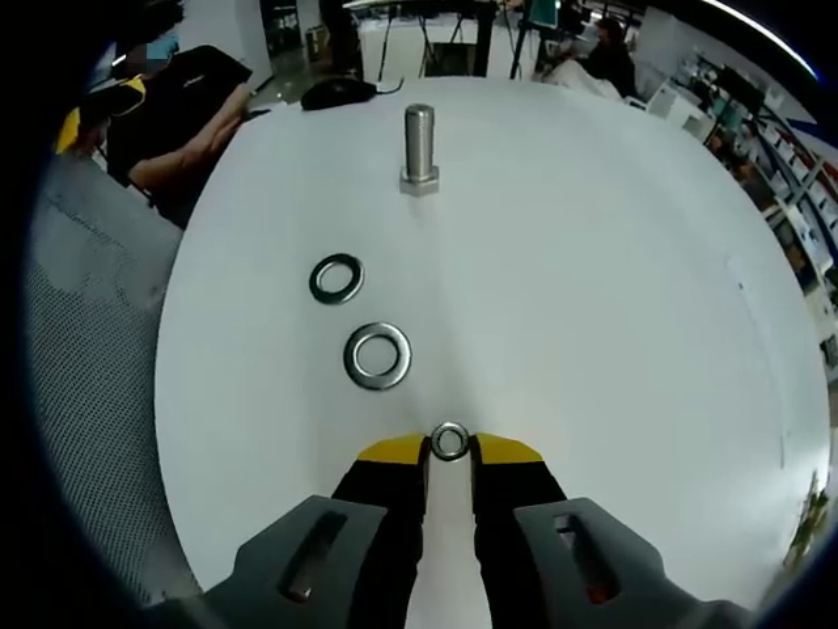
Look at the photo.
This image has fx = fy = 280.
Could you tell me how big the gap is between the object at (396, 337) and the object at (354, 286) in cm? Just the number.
2.0

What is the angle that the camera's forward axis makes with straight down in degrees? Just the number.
25

